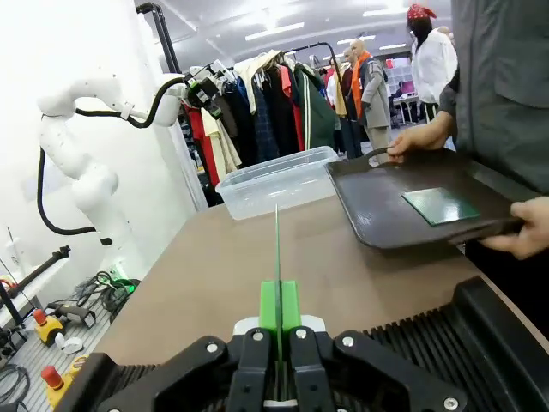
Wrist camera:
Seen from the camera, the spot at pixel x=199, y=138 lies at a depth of 2.1 m.
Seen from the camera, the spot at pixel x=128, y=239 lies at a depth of 0.9 m.
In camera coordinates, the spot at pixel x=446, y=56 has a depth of 1.7 m.
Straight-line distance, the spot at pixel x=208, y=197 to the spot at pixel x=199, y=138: 0.6 m.
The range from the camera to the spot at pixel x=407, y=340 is 0.3 m.
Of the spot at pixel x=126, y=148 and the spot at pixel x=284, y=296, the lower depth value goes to the spot at pixel x=284, y=296.
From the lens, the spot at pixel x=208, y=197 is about 2.5 m away.
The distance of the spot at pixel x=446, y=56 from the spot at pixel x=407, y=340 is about 2.2 m.
